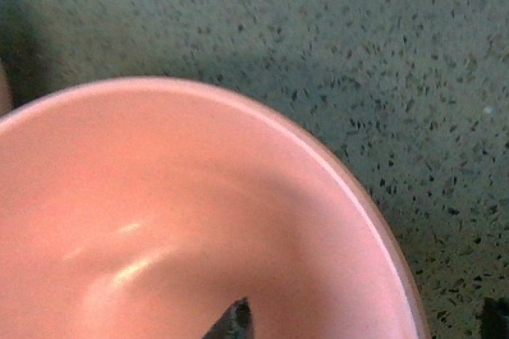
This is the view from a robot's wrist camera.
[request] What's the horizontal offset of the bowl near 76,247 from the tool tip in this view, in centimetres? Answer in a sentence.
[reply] Lining my fingers up with the bowl near 76,247 takes a sideways move of 7.9 centimetres to the left.
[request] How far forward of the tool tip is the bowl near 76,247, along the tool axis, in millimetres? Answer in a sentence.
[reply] Projected onto the approach axis, the distance from the fingertips to the bowl near 76,247 comes to 51 millimetres.
